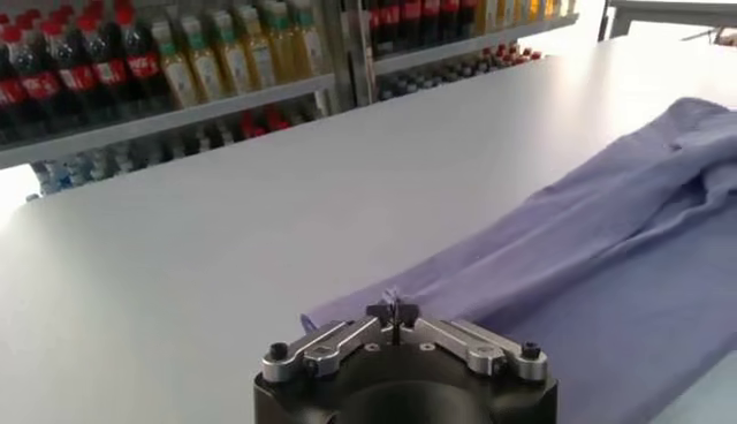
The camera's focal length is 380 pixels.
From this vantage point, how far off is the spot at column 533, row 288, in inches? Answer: 11 in
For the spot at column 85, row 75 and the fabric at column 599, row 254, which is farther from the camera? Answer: The spot at column 85, row 75
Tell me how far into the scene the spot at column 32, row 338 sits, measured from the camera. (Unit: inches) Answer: 12 in
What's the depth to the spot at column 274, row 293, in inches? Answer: 13 in
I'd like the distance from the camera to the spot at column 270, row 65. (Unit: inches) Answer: 40 in
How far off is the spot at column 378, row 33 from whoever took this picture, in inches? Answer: 44 in
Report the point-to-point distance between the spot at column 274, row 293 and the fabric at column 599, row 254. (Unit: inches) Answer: 10 in
